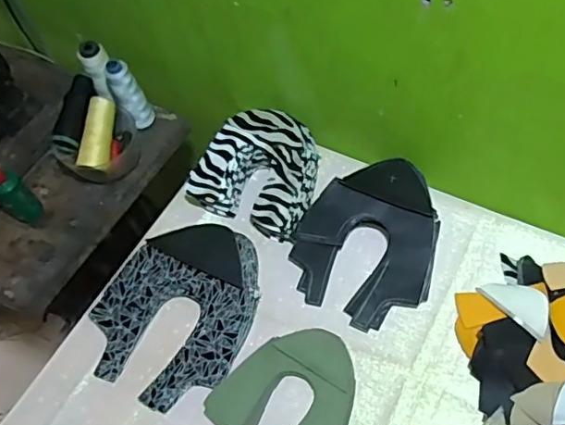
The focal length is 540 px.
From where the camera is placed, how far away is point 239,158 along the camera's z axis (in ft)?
2.644

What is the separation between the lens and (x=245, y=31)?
76.6cm

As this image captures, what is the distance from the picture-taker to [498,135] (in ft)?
2.141

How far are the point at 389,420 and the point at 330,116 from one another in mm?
422

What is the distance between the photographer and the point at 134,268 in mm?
730

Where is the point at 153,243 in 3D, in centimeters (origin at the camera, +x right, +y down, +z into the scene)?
(-16.5, 4.5, 74.1)

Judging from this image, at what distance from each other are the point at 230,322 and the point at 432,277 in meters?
0.272

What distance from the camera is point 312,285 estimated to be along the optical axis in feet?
2.381

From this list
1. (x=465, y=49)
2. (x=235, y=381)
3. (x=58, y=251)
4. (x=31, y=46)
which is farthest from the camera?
(x=31, y=46)

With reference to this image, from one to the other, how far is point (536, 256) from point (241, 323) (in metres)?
0.404

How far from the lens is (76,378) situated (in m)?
0.699

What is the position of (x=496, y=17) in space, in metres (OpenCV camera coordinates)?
(0.211, -0.189, 0.540)

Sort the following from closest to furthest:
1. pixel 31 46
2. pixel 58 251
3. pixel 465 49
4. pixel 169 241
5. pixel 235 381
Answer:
pixel 465 49, pixel 235 381, pixel 169 241, pixel 58 251, pixel 31 46

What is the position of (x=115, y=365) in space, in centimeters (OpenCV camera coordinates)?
(-21.0, 19.7, 70.5)

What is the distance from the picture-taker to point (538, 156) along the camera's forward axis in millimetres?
642

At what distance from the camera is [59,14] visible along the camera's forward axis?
0.985 metres

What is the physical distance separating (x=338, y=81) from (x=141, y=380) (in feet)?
1.508

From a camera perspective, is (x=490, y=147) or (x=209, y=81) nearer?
(x=490, y=147)

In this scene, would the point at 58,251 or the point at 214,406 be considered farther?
the point at 58,251

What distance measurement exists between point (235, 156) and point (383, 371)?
1.195 feet

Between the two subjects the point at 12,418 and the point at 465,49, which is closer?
the point at 465,49

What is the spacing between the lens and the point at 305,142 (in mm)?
785

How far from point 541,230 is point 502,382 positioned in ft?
0.776
